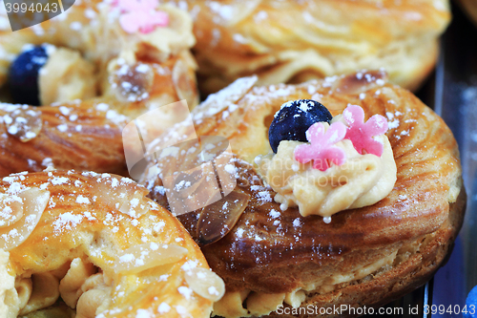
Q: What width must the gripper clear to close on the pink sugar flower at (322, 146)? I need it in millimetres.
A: 13 millimetres, roughly.
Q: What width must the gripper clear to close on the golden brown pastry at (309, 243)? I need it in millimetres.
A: 72 millimetres, roughly.
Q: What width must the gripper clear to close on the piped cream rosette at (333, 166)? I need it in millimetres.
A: 30 millimetres, roughly.
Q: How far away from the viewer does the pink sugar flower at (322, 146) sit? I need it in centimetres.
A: About 17.5 centimetres.
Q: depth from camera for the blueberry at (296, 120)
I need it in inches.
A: Depth: 7.3 inches.
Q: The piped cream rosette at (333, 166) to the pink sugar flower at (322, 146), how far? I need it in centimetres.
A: Close to 0.5 centimetres.
